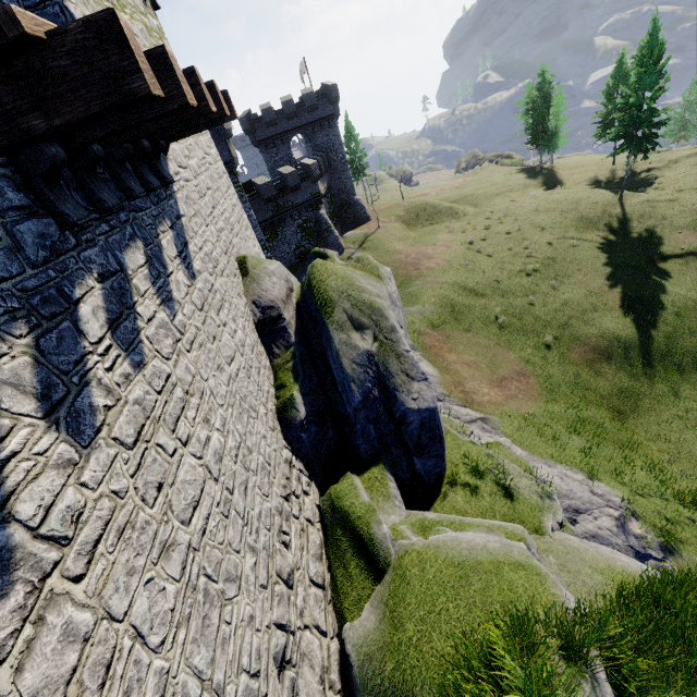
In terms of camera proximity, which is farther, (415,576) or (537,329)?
(537,329)

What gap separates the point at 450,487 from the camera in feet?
36.5

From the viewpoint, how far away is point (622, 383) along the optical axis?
22781 mm

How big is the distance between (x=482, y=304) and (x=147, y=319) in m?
26.3

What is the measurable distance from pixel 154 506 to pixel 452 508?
8755mm

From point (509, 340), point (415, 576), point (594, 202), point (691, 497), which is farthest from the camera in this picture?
point (594, 202)

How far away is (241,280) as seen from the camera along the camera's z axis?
10359mm

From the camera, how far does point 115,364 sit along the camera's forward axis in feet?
13.0

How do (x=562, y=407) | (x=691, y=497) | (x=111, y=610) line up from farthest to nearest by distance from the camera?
(x=562, y=407) → (x=691, y=497) → (x=111, y=610)

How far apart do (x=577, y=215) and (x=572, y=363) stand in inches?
878

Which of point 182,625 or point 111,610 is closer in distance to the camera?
point 111,610

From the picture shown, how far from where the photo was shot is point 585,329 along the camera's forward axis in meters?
25.7

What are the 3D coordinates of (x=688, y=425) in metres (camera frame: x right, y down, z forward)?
(19.74, 4.45, 20.22)

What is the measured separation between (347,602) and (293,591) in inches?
52.3

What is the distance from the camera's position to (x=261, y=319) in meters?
10.3

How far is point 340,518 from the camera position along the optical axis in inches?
314

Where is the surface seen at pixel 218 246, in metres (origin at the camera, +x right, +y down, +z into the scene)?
(-3.46, -2.71, 9.26)

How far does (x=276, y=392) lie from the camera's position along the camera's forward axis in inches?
388

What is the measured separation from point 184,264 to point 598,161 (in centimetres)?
6705

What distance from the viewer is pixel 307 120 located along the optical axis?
40969mm

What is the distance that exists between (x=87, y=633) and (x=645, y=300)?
1383 inches

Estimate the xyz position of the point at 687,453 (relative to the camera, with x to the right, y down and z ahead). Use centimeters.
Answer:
(1836, 569, 1886)

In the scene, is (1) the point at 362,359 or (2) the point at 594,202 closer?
(1) the point at 362,359
